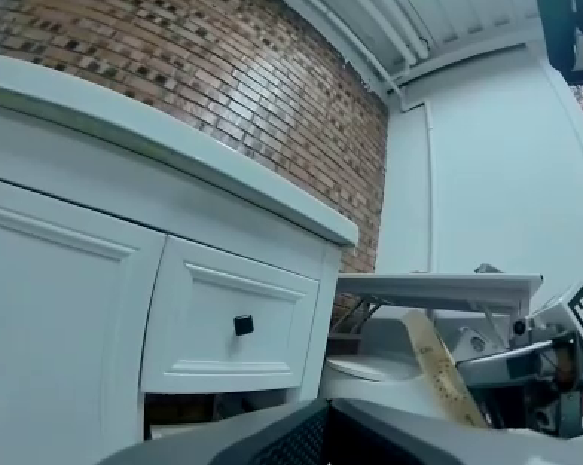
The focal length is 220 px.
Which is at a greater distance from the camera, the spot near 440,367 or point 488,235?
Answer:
Point 488,235
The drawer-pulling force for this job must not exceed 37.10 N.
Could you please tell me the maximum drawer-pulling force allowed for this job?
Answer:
The maximum drawer-pulling force allowed is 37.10 N.
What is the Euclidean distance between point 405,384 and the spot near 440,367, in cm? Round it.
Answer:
52 centimeters
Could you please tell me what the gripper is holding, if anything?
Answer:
The gripper doesn't appear to be holding anything.
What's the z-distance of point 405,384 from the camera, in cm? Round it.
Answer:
51 centimeters
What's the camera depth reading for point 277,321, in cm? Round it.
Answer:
38 centimeters
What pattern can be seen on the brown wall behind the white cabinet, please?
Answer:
A brick pattern
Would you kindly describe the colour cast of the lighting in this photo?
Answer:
The lighting has a cool, bluish-green cast.
